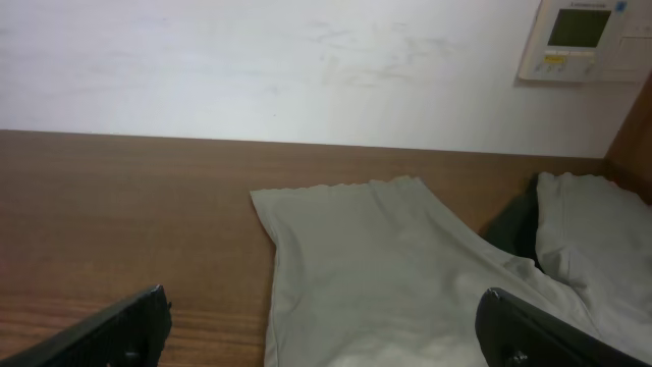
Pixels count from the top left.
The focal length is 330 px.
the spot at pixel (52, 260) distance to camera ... 0.338 m.
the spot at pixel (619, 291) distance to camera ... 0.295 m.
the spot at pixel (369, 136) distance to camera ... 0.630 m.
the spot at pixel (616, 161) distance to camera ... 0.625 m.
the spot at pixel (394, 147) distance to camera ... 0.638 m.
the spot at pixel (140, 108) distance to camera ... 0.604 m.
